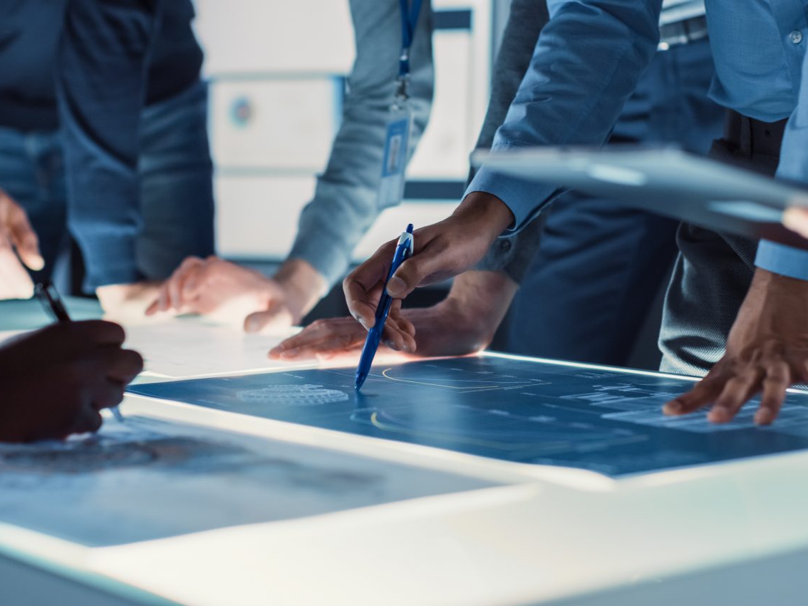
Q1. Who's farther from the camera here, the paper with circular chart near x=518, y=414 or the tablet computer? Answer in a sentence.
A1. Comparing the paper with circular chart near x=518, y=414 with the tablet computer, the object at greater depth is the paper with circular chart.

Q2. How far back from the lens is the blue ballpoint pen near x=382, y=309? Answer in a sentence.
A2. The z-distance from the camera to the blue ballpoint pen near x=382, y=309 is 1296 mm.

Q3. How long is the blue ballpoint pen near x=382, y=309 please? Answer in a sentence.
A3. The estimate for the length of the blue ballpoint pen near x=382, y=309 is 146 mm.

